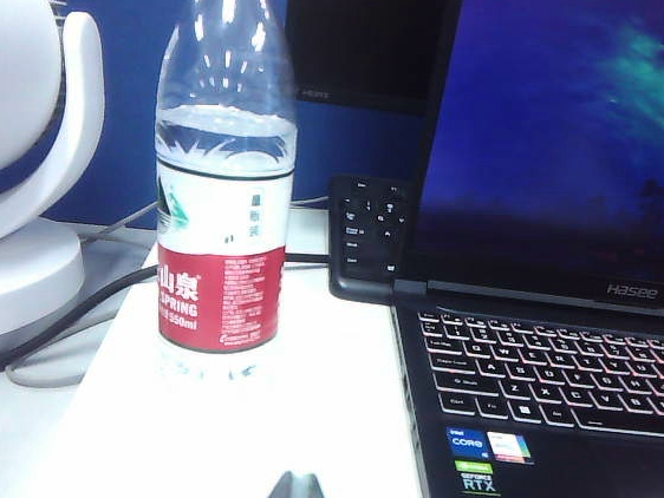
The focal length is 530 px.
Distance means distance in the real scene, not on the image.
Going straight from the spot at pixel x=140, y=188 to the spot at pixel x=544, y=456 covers 52 cm.
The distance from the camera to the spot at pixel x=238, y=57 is 23 cm.
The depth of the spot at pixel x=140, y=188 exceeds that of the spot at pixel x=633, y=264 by 23 cm.
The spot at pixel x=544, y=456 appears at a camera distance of 25 cm.
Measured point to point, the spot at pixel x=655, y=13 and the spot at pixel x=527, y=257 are 17 cm apart.
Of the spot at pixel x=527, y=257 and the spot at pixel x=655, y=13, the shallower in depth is the spot at pixel x=655, y=13.
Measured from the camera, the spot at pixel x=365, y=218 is 47 cm away.
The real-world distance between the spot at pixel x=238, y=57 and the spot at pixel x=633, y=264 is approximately 32 cm.
